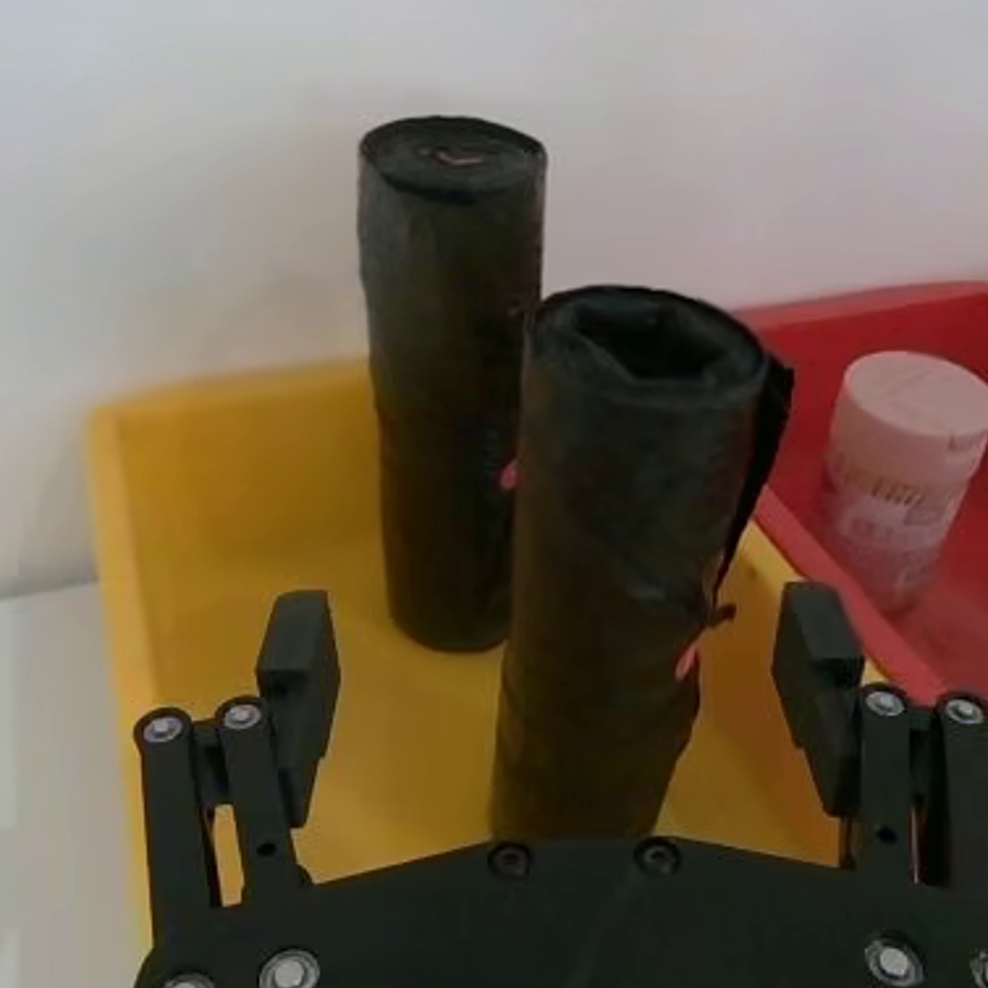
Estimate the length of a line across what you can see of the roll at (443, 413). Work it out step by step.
True span: about 16.5 cm
Opposite edges: (435, 645), (454, 119)
Apparent span = sqrt((454 - 435)^2 + (645 - 119)^2) = 526 px
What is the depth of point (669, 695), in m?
0.23
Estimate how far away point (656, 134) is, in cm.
34.6
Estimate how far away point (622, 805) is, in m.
0.25
